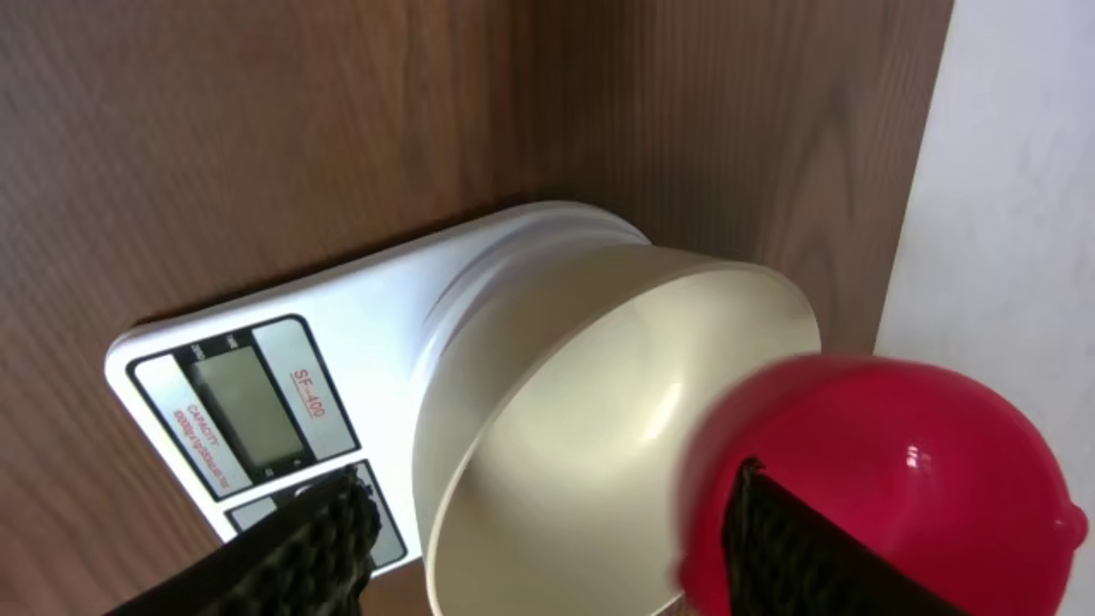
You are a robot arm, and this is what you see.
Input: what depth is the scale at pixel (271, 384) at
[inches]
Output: 8 inches
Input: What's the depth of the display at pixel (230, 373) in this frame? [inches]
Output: 7 inches
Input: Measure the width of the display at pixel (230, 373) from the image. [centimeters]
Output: 2 centimeters
